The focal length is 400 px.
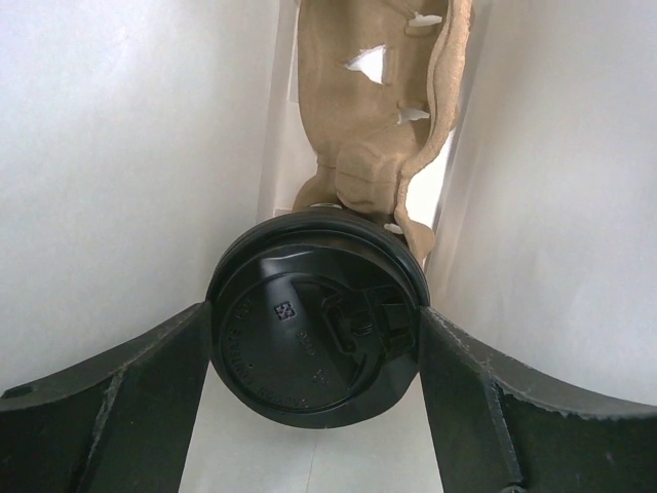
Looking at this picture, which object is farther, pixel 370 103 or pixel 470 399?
pixel 370 103

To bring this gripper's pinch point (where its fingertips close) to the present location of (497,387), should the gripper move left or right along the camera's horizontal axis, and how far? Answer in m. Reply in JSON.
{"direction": "right", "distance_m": 0.040}

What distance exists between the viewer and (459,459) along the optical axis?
98 millimetres

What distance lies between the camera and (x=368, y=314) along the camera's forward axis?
145 mm

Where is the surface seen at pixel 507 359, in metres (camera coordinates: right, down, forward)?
(0.041, 0.026, 0.094)

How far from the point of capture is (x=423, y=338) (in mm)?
132

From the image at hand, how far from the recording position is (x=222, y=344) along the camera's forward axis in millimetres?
148

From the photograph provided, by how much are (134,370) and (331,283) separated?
0.07 meters

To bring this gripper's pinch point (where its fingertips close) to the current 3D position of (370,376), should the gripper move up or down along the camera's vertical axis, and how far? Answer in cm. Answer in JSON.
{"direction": "down", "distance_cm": 2.4}

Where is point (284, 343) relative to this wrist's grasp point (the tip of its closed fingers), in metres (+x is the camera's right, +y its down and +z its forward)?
(-0.011, 0.011, 0.001)

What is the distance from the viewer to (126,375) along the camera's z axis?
84 millimetres

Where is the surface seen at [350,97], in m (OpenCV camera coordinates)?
(0.009, -0.090, 0.235)

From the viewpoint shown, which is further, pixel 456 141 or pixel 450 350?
pixel 456 141

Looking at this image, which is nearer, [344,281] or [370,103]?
[344,281]

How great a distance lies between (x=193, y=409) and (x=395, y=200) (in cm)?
13.6

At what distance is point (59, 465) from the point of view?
0.06 m

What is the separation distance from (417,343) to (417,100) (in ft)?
0.47

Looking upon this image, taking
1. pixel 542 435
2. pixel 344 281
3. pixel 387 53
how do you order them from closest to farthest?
pixel 542 435
pixel 344 281
pixel 387 53

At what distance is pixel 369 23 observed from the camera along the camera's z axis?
221 millimetres

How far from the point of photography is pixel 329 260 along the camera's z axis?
139 millimetres

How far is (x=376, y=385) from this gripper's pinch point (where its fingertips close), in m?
0.04

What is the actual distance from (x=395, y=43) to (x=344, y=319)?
163 mm

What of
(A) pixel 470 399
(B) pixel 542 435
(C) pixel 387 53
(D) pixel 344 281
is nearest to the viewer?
(B) pixel 542 435

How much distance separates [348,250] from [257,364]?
57mm

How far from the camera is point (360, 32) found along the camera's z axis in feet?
0.73

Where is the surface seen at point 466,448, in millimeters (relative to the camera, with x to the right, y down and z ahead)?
(31, 46, 93)
